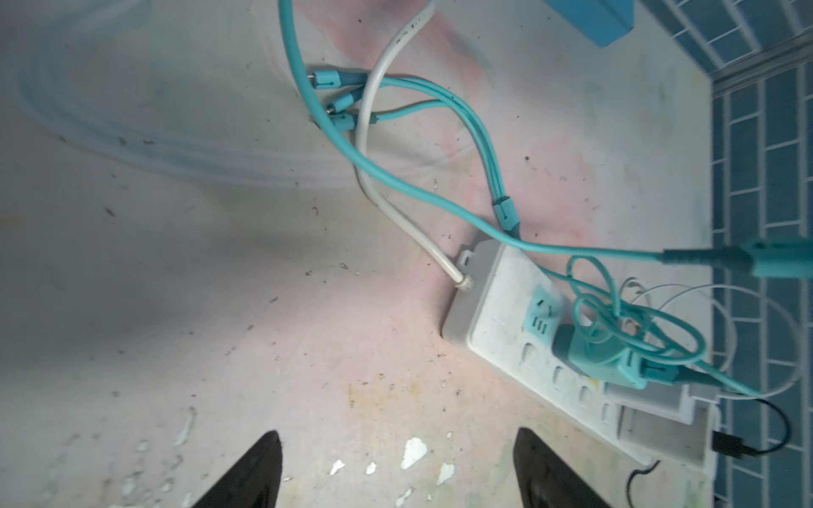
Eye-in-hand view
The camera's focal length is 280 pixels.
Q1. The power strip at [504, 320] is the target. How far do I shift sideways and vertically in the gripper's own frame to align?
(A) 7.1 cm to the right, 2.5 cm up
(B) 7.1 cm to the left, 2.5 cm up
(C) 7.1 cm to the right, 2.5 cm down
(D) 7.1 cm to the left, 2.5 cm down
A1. C

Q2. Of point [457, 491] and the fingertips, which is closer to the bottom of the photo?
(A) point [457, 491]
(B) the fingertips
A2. A

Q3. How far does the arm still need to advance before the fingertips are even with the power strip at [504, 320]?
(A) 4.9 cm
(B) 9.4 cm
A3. B

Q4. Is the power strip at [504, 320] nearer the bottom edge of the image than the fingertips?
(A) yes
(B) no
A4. B

